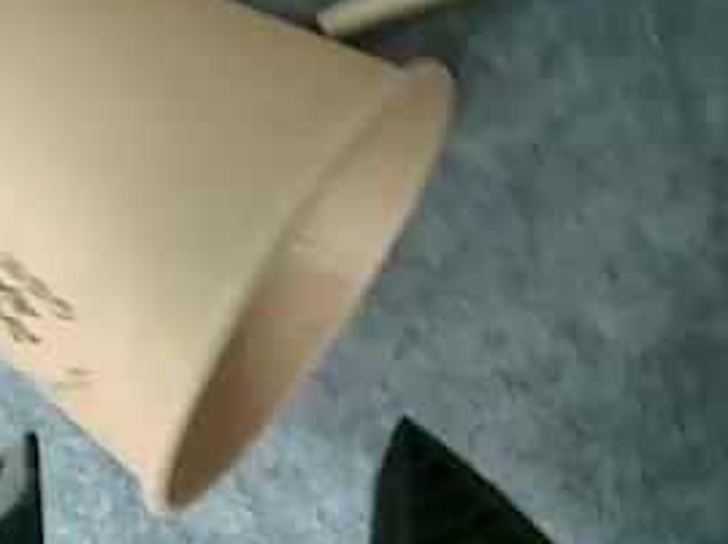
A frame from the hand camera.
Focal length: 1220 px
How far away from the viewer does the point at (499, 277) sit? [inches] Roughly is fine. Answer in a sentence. Measured from the camera, the point at (499, 277) is 8 in away.
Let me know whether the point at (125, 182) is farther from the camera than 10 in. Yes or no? No.
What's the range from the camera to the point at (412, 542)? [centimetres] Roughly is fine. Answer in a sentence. In this image, the depth of the point at (412, 542) is roughly 11 cm.
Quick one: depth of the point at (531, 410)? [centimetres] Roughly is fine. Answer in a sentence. Seen from the camera, the point at (531, 410) lies at a depth of 21 cm.
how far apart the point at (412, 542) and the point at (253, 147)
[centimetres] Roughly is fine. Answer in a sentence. The distance from the point at (412, 542) to the point at (253, 147) is 6 cm.
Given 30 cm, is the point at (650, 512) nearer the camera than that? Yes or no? Yes.
